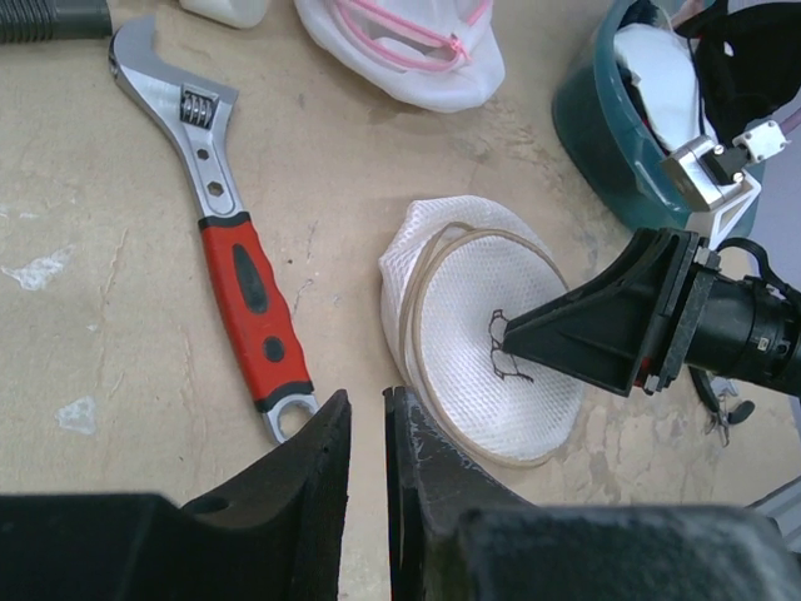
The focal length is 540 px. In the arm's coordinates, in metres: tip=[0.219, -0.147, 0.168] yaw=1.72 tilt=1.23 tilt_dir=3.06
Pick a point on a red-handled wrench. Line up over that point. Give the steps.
Red-handled wrench: pixel (188, 103)
Spot straight below the gripper: (215, 439)
Error right in the image ≈ -0.041 m
Error up in the image ≈ 0.178 m
Image right, in the arm's axes = (cos(yaw), sin(yaw)) = (cos(1.72), sin(1.72)) = (-0.149, 0.989)
Image up, in the arm's axes = (-sin(yaw), cos(yaw)) = (-0.989, -0.149)
Move = error right × image right + error up × image up = -0.041 × (-0.149, 0.989) + 0.178 × (-0.989, -0.149) = (-0.170, -0.067) m
New position = tip + move = (0.219, -0.147) + (-0.170, -0.067) = (0.049, -0.214) m
Length of the move = √((-0.170)² + (-0.067)²) = 0.183 m
Lined up before moving (within 0.02 m)? 0.183 ≥ 0.02, so no
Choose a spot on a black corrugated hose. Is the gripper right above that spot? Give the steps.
Black corrugated hose: pixel (81, 24)
Spot straight below the gripper: (215, 439)
Error right in the image ≈ -0.097 m
Error up in the image ≈ 0.199 m
Image right, in the arm's axes = (cos(yaw), sin(yaw)) = (cos(1.72), sin(1.72)) = (-0.149, 0.989)
Image up, in the arm's axes = (-sin(yaw), cos(yaw)) = (-0.989, -0.149)
Move = error right × image right + error up × image up = -0.097 × (-0.149, 0.989) + 0.199 × (-0.989, -0.149) = (-0.182, -0.126) m
New position = tip + move = (0.219, -0.147) + (-0.182, -0.126) = (0.037, -0.273) m
Length of the move = √((-0.182)² + (-0.126)²) = 0.221 m
Lined up (within 0.02 m)? 0.221 ≥ 0.02, so no
